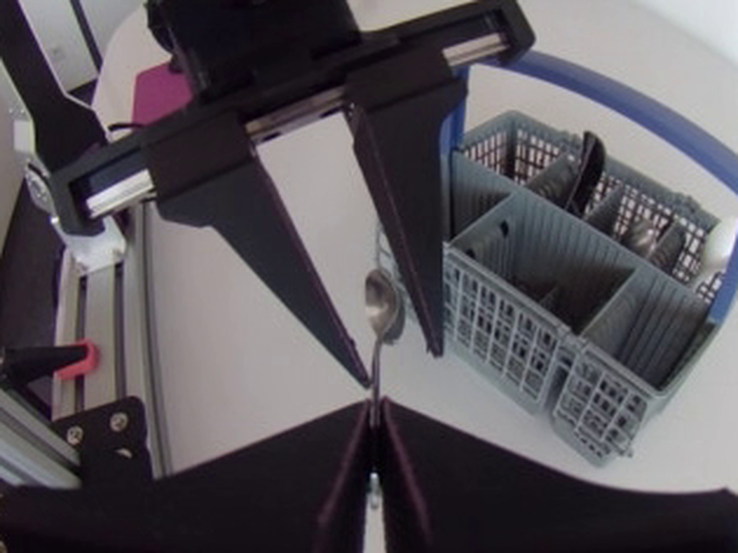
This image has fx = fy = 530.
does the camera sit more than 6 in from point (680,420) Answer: yes
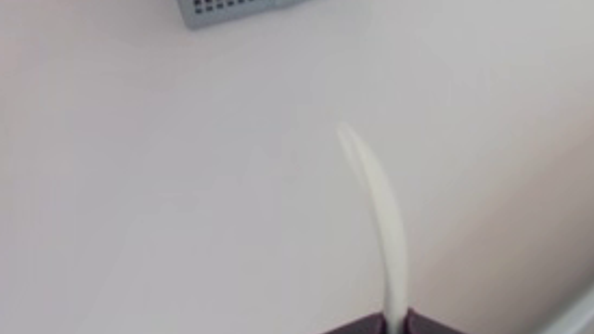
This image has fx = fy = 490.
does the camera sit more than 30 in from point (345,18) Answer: no
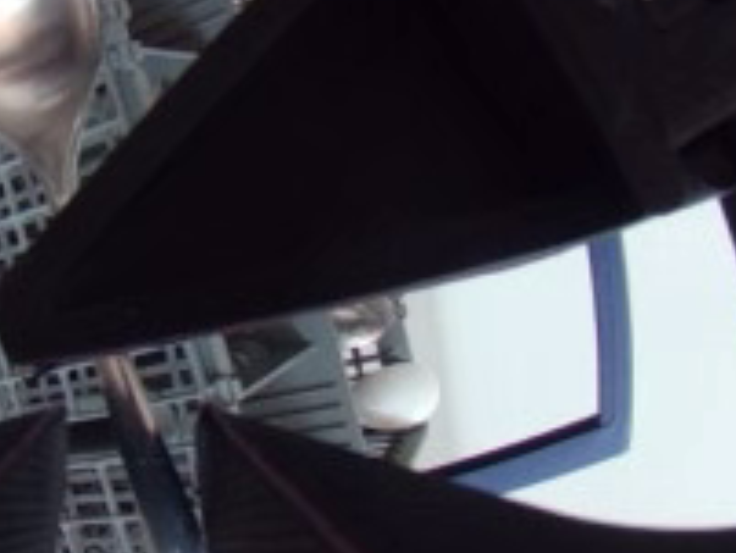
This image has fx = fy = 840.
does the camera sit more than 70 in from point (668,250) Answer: no
